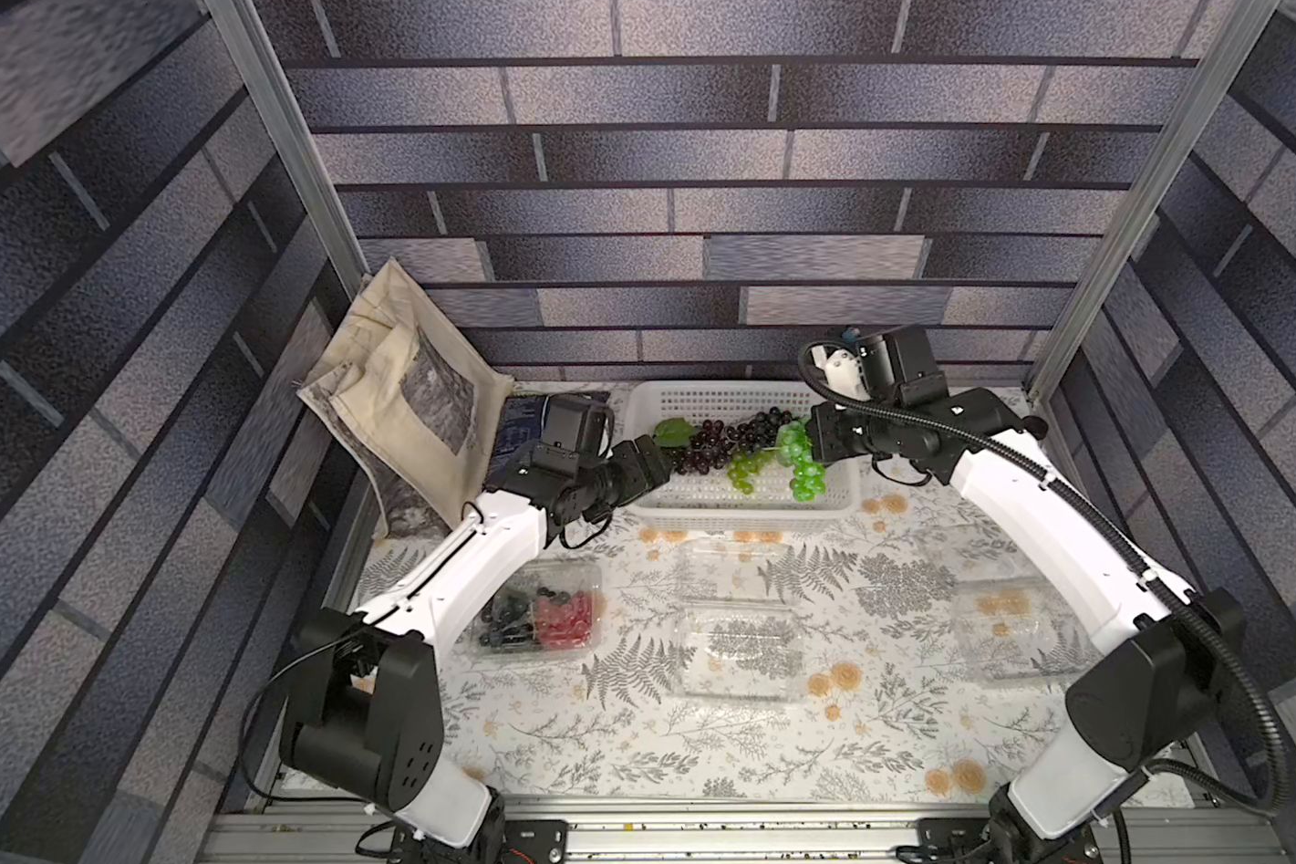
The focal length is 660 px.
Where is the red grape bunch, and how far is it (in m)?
(566, 624), 0.867 m
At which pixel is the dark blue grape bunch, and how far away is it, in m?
(508, 617), 0.879 m
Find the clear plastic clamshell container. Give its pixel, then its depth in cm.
(544, 607), 88.8 cm
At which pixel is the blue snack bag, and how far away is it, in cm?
(521, 421), 112.0 cm
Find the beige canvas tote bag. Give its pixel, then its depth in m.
(408, 402), 0.946 m
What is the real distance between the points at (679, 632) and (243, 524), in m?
0.57
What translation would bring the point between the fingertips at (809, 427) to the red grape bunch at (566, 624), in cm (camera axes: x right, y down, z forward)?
-31.3, 25.8, 3.0
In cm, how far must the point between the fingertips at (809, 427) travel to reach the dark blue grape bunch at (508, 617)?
46.8
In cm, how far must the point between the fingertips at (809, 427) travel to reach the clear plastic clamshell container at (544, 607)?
42.4
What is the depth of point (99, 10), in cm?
61.6
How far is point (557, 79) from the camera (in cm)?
86.7
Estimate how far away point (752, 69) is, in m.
0.86
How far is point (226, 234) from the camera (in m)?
0.79
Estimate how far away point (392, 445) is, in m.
0.93
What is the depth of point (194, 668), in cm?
74.1
